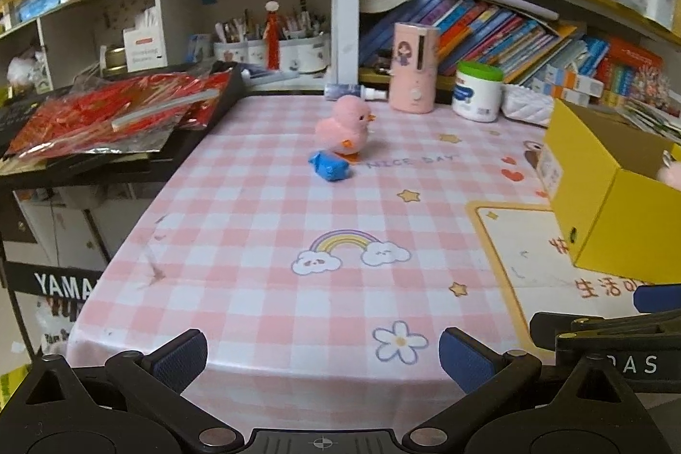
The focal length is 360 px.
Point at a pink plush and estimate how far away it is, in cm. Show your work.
Location: (343, 134)
Endpoints: (325, 118), (367, 132)
Size in pixels = √((367 − 325)² + (132 − 118)²) = 44 px
Actual size ≈ 5.6 cm
Depth = focal length × actual size ÷ size in pixels = 360 × 5.6 ÷ 44 = 45.8 cm
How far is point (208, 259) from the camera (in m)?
0.322
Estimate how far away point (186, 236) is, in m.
0.347
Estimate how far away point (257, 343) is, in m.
0.254
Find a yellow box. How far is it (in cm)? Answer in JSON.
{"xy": [624, 224], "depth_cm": 26.1}
